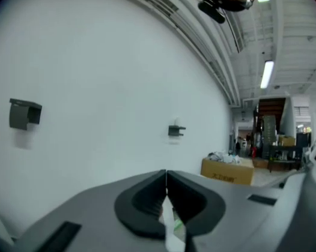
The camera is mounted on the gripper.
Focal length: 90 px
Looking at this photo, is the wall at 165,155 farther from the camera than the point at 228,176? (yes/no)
No
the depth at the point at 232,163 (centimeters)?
Roughly 118.4 cm
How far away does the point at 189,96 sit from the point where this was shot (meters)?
Roughly 1.086 m
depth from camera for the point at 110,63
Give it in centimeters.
Roughly 51.5 cm
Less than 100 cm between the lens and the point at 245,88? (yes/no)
No
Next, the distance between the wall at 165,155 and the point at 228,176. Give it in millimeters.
Roughly 1157 mm
